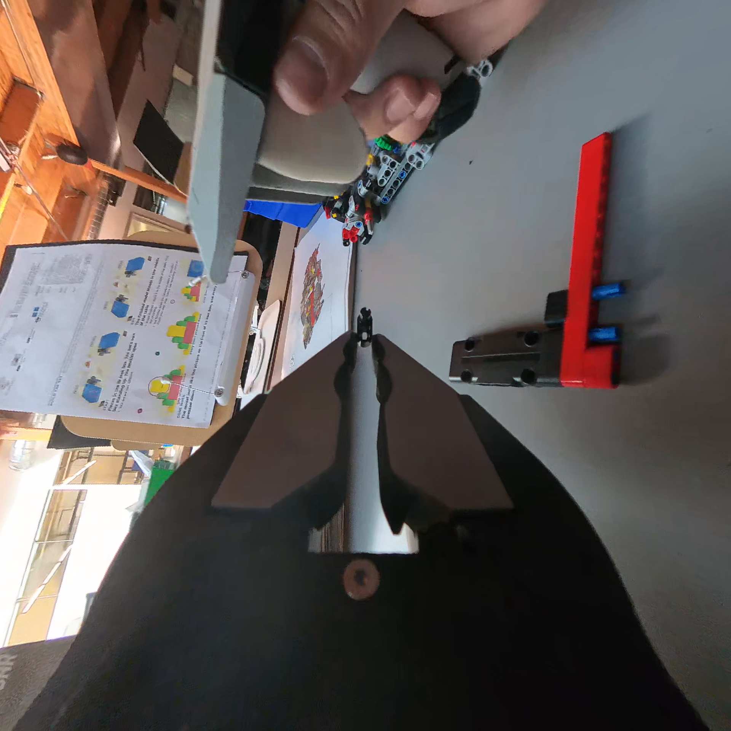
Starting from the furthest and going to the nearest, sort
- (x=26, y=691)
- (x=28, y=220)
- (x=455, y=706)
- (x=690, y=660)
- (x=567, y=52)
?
1. (x=28, y=220)
2. (x=26, y=691)
3. (x=567, y=52)
4. (x=690, y=660)
5. (x=455, y=706)

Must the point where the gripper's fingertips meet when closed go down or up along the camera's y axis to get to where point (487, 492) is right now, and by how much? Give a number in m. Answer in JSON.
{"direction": "down", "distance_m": 0.043}

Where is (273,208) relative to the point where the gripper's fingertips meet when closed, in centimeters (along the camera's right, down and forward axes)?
(-14.2, -22.8, 32.2)

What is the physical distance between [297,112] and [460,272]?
115mm

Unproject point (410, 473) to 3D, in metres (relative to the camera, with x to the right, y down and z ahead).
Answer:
(0.010, 0.025, 0.071)

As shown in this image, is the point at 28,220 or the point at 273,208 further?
the point at 28,220

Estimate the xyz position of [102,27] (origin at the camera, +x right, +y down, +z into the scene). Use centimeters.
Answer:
(-393.3, -505.4, 458.2)

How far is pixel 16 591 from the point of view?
4.581 meters

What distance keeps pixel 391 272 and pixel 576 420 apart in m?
0.177

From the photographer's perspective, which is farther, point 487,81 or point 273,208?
point 273,208

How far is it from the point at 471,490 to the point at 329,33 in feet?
0.445

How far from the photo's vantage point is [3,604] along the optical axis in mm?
4465

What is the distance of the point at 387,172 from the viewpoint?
26.1cm

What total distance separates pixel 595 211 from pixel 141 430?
1.747 ft

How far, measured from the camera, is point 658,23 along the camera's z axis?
0.119m

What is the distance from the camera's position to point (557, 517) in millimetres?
63

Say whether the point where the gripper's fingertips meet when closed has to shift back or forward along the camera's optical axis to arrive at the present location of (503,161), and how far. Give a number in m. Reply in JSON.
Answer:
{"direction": "forward", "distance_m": 0.020}

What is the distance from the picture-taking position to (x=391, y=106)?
0.133 meters

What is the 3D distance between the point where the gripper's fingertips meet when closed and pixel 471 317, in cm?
6.2

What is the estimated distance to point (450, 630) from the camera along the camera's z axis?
0.045 m

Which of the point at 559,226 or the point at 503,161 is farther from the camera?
the point at 503,161

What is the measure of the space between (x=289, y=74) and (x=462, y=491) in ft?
0.419

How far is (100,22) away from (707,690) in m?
7.867

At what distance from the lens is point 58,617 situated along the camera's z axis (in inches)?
180.06

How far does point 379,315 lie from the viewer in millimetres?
254

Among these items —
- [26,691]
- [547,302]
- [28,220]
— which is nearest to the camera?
[547,302]

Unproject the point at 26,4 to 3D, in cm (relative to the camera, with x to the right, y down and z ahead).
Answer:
(-357.2, -380.0, 322.7)
